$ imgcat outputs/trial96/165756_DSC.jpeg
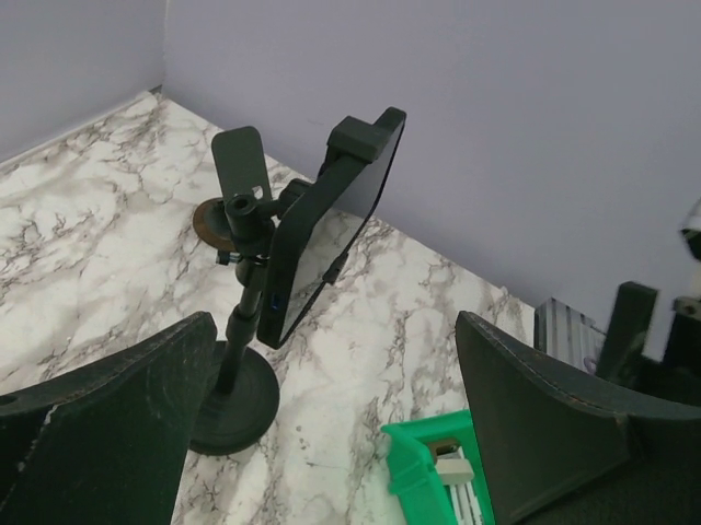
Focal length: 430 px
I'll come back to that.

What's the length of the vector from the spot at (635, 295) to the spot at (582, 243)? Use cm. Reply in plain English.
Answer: The estimated distance from the spot at (582, 243) to the spot at (635, 295) is 42.3 cm.
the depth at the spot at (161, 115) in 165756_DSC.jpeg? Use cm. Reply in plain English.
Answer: The depth of the spot at (161, 115) in 165756_DSC.jpeg is 64.9 cm.
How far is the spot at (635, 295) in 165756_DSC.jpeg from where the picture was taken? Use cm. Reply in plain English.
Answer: The range from the camera to the spot at (635, 295) in 165756_DSC.jpeg is 26.9 cm.
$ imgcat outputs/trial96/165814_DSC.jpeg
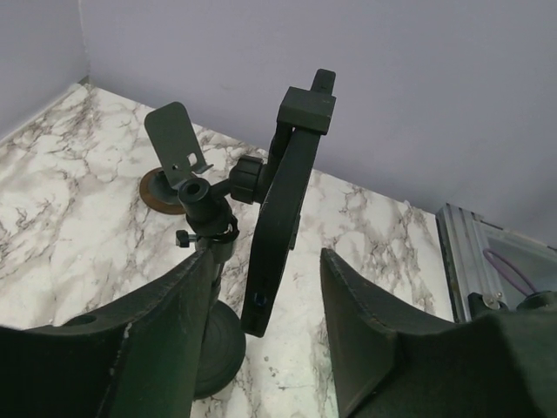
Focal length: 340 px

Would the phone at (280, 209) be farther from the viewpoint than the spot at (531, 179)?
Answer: no
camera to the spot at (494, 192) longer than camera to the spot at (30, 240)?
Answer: yes
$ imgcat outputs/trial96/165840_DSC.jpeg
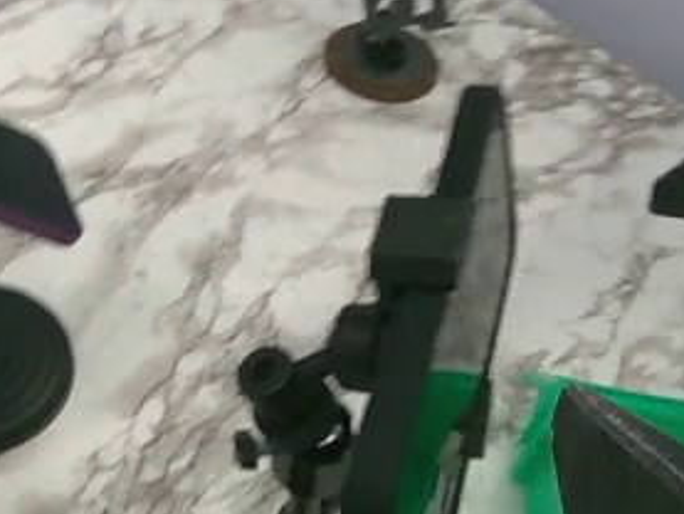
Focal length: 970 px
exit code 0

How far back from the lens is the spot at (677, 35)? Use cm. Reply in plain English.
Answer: In camera coordinates, the spot at (677, 35) has a depth of 82.8 cm.
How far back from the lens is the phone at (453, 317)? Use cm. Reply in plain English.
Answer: The phone at (453, 317) has a depth from the camera of 23.9 cm.
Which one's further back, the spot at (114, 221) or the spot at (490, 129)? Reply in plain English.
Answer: Of the spot at (114, 221) and the spot at (490, 129), the camera is farther from the spot at (114, 221).
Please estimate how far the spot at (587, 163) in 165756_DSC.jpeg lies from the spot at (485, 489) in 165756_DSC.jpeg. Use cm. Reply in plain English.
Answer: The actual distance between the spot at (587, 163) in 165756_DSC.jpeg and the spot at (485, 489) in 165756_DSC.jpeg is close to 43.3 cm.
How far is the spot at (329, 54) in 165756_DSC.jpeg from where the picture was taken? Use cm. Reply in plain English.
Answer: The spot at (329, 54) in 165756_DSC.jpeg sits 59.3 cm from the camera.
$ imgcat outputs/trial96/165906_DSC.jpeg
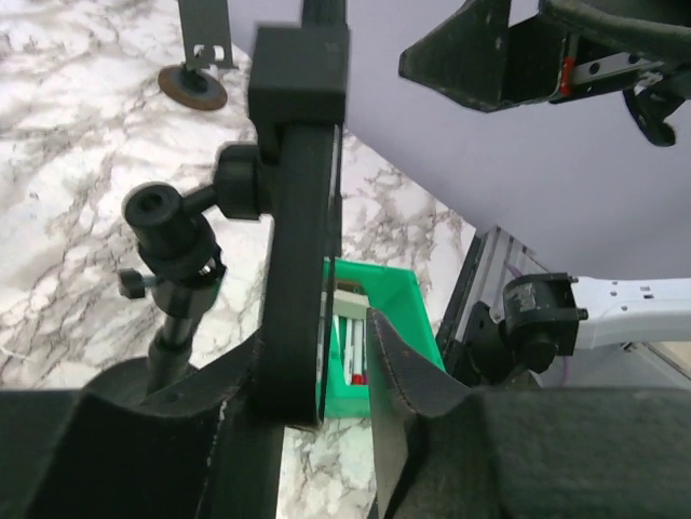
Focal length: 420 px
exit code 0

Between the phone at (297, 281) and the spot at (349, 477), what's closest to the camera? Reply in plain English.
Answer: Between the phone at (297, 281) and the spot at (349, 477), the lens is nearest to the phone at (297, 281).
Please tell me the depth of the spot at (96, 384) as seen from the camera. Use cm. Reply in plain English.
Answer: The distance between the lens and the spot at (96, 384) is 31.7 cm.
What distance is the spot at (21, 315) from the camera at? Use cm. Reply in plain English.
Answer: The range from the camera to the spot at (21, 315) is 32.9 cm.
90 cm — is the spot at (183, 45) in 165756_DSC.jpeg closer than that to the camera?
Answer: yes
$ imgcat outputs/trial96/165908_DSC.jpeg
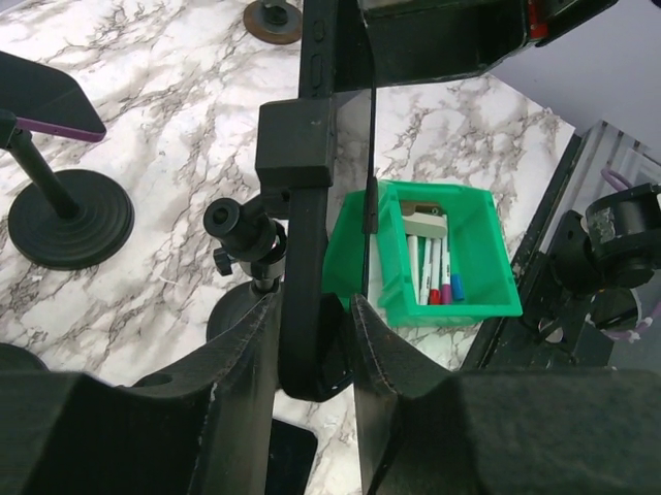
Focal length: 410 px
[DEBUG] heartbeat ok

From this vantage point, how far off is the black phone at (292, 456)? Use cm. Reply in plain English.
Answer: The camera depth at the black phone at (292, 456) is 36.1 cm.
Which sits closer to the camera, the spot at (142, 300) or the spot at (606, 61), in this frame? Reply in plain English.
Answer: Between the spot at (142, 300) and the spot at (606, 61), the one that comes first in depth is the spot at (142, 300).
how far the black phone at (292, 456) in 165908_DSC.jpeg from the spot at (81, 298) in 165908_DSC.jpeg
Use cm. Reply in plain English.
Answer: The distance separating the black phone at (292, 456) in 165908_DSC.jpeg and the spot at (81, 298) in 165908_DSC.jpeg is roughly 25.1 cm.
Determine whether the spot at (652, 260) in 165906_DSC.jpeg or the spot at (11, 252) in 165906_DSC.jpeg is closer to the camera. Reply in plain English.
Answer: In the depth comparison of the spot at (652, 260) in 165906_DSC.jpeg and the spot at (11, 252) in 165906_DSC.jpeg, the closer one is the spot at (11, 252) in 165906_DSC.jpeg.
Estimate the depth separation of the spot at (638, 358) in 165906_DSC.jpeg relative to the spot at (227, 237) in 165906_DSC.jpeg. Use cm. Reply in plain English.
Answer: With the spot at (227, 237) in 165906_DSC.jpeg set to zero depth, the spot at (638, 358) in 165906_DSC.jpeg sits at 25.9 cm.
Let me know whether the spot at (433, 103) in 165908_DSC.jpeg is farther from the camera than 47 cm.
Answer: yes
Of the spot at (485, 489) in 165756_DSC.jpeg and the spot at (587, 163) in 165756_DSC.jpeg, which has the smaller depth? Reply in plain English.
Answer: Checking the spot at (485, 489) in 165756_DSC.jpeg against the spot at (587, 163) in 165756_DSC.jpeg, the one with less depth is the spot at (485, 489) in 165756_DSC.jpeg.
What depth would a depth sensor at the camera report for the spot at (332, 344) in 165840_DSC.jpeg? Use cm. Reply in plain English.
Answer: The camera sees the spot at (332, 344) in 165840_DSC.jpeg at a depth of 28.2 cm.
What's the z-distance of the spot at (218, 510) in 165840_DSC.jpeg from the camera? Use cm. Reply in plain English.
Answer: In camera coordinates, the spot at (218, 510) in 165840_DSC.jpeg has a depth of 52.4 cm.
